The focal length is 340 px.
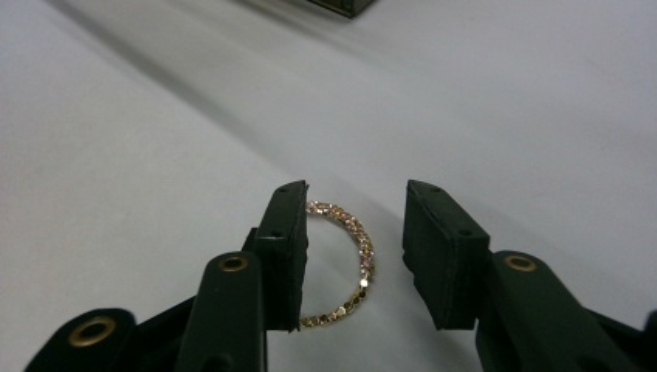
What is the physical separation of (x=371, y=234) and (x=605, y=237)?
7.7 centimetres

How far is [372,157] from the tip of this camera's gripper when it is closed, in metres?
0.031

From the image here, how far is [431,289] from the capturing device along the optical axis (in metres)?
0.079

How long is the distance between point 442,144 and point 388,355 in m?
0.081

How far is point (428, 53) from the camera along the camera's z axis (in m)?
0.162

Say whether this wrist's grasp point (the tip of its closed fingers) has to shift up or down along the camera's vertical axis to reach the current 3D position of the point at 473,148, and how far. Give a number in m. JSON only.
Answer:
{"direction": "up", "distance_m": 0.021}

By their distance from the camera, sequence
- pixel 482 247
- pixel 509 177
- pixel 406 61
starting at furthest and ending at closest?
pixel 406 61 → pixel 509 177 → pixel 482 247

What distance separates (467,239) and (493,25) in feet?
0.475

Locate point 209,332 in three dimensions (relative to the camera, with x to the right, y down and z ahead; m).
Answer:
(-0.018, 0.022, 0.050)

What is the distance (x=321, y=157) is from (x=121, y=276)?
8.7 centimetres

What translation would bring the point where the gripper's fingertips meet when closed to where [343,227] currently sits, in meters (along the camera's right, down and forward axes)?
(-0.003, 0.008, 0.010)

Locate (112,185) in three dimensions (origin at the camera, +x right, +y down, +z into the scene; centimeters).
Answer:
(-9.3, 0.0, 14.4)

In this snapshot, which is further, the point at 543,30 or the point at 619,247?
the point at 543,30

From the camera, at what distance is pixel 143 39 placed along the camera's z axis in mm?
193

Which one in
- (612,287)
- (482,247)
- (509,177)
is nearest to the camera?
(482,247)

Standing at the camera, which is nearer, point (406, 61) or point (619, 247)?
point (619, 247)

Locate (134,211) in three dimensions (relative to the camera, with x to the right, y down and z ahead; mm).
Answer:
(-79, 11, 136)

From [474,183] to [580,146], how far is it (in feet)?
0.147

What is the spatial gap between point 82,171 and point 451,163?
159 millimetres

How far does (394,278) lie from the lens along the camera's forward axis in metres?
0.112

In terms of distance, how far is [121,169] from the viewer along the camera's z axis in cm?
14.7

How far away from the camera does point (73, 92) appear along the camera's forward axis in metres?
0.177

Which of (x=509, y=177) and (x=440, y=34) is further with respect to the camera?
(x=440, y=34)

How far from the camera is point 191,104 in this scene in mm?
162

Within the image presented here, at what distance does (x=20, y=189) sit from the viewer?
14.8 cm

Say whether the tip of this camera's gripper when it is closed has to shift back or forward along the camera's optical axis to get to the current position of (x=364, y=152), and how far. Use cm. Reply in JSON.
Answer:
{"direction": "forward", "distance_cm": 2.5}

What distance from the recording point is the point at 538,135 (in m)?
0.133
